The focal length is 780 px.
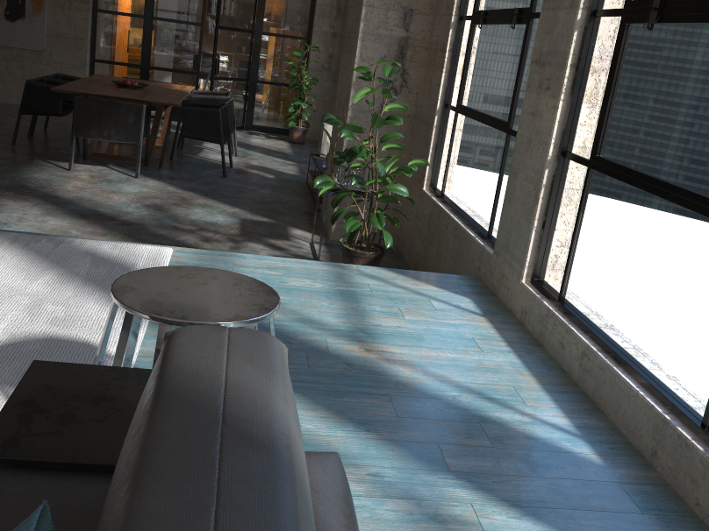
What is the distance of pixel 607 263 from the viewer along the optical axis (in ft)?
10.2

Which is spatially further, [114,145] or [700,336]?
[114,145]

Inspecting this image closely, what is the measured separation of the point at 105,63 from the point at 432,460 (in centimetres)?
1118

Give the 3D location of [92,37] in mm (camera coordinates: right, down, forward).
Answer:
(-4061, -3544, 11890)

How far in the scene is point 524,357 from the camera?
3.31m

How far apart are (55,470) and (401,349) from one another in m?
1.94

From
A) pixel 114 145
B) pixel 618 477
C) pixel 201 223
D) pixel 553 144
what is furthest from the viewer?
pixel 114 145

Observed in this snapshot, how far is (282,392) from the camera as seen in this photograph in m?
1.13

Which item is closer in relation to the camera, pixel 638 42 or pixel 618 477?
pixel 618 477

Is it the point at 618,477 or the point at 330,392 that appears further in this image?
the point at 330,392

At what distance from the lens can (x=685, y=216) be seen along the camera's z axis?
2.62 m

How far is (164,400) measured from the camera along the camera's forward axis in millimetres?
1051

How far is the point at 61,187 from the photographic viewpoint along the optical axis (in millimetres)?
7009

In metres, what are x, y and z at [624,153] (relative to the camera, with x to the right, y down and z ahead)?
(1.05, -0.44, 3.07)

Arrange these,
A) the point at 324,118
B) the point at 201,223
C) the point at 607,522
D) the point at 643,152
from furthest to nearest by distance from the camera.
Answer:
the point at 201,223
the point at 324,118
the point at 643,152
the point at 607,522

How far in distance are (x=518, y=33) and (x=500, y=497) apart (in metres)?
2.96

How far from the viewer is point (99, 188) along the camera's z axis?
7154mm

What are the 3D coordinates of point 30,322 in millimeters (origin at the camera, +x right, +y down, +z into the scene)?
(-1216, 216, 2886)

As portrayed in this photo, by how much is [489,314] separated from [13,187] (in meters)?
4.76

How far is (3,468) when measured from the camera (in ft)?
4.52

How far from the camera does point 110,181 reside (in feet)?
24.6

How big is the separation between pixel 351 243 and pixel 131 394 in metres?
3.67

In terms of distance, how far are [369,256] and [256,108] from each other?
25.6 feet
